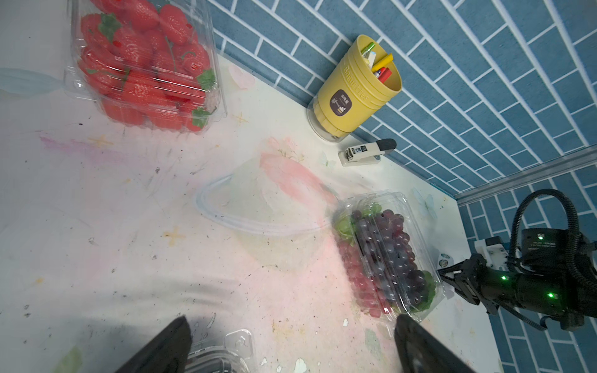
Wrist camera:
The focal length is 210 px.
Prompt: What's the left-right separation from the fingertips to the stapler at x=359, y=154?
A) 15.0 centimetres to the left B) 15.0 centimetres to the right
Response: B

Prompt: If the end effector travels 70 centimetres straight along where it's pointed, does it stop short of the stapler at x=359, y=154?
A) No B) Yes
Response: A

